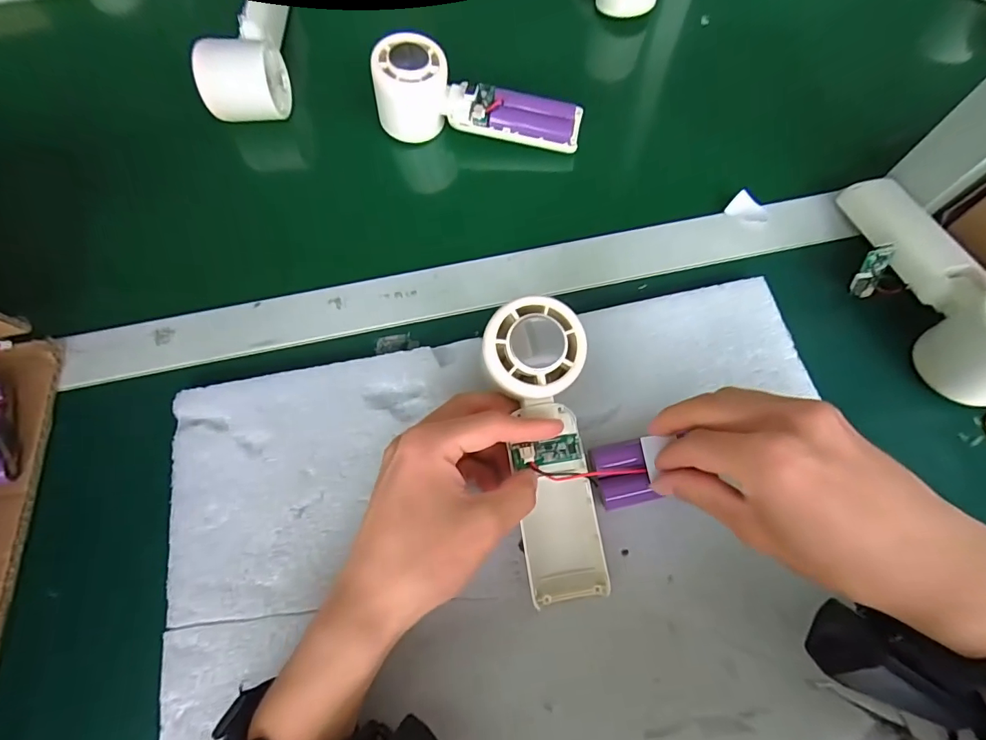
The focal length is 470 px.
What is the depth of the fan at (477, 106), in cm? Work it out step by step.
Opposite edges: (374, 96), (583, 110)
Real size: about 16.8 cm
Size in pixels = sqrt((583 - 374)^2 + (110 - 96)^2) = 209 px
Depth = focal length * real size / size in pixels = 470 * 16.8 / 209 = 37.8 cm
